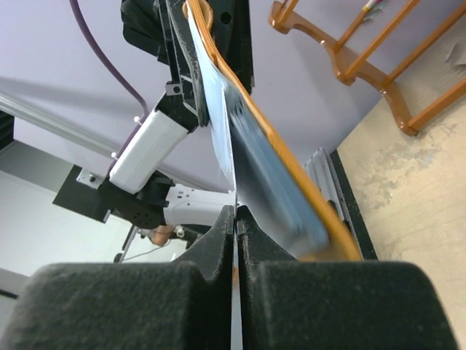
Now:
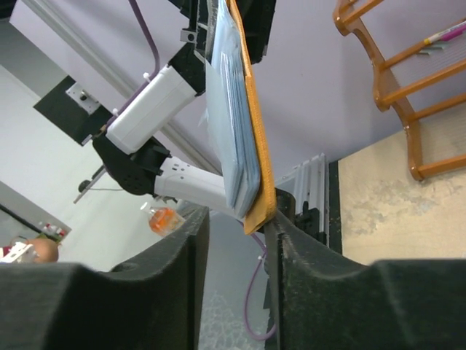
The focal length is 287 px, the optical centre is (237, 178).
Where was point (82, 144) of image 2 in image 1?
[104, 221]
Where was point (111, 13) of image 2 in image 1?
[87, 97]
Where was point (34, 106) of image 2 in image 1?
[53, 202]
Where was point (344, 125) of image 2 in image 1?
[329, 113]
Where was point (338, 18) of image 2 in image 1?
[273, 21]
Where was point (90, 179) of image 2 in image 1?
[121, 250]
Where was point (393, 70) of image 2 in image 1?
[348, 46]
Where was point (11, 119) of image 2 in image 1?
[43, 222]
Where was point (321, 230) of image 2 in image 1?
[342, 219]
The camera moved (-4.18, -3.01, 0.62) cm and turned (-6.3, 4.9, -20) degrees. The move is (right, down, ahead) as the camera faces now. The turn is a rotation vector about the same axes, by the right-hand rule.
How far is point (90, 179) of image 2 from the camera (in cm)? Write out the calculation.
In image 1: (121, 250)
Lens distortion: small
With the camera's turn undone = (121, 250) rotated by (6.3, -4.9, 20) degrees = (81, 171)
Parallax in x = 81 − 90 = -9 px, too small to triangulate
Depth by eye ≈ 125.5 cm
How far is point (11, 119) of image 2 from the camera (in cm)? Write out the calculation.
In image 1: (43, 222)
Lens distortion: small
With the camera's turn undone = (43, 222) rotated by (6.3, -4.9, 20) degrees = (7, 115)
Parallax in x = 7 − 11 = -4 px, too small to triangulate
Depth by eye ≈ 253.5 cm
